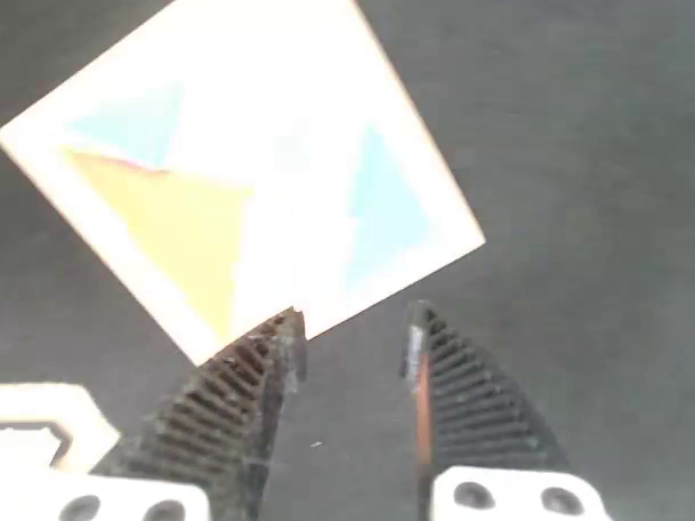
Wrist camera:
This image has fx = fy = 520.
Along the viewing direction, how far away is pixel (x=172, y=17)? Roughly is fine. Estimated at 170 mm.
Estimate depth: pixel (x=226, y=442). Roughly is fine. Estimated at 88 mm.
Need depth of pixel (x=217, y=427) from the camera. Roughly is fine. Depth: 91 mm.
Find the distance between pixel (x=316, y=419) and the camera. Roughly is fine. About 236 mm from the camera.
Please estimate how far pixel (x=226, y=442) lies from pixel (x=172, y=17). Roughly is fine. Just about 142 mm.
What's the z-distance of pixel (x=531, y=253) from the camera? Roughly is fine. That's 215 mm.
